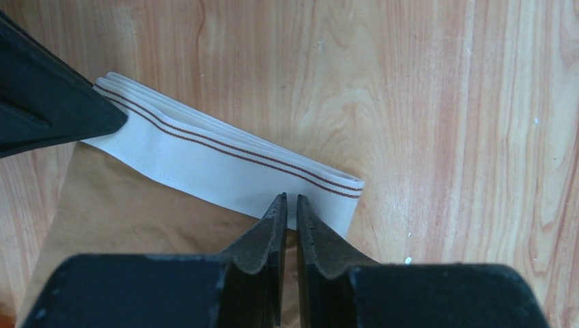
Estimate how far the surface at column 80, row 245 lies from the surface at column 354, row 48 in the physical scene.
A. 33 in B. 16 in C. 8 in D. 66 in
C. 8 in
Please report the distance between the lens and the surface at column 354, row 48.
A. 6 in B. 8 in C. 17 in D. 12 in
A. 6 in
What's the camera's distance to the surface at column 182, row 28?
A. 14 in B. 6 in C. 9 in D. 4 in
B. 6 in
Is distance camera to the surface at column 413, row 214 smaller than 3 in?
A. No B. Yes
A. No
The surface at column 413, row 214 from the surface at column 182, row 28, distance?
A. 13 in B. 20 in C. 6 in D. 9 in
C. 6 in
What is the distance between the camera and the surface at column 80, row 245?
A. 4 in B. 7 in
B. 7 in
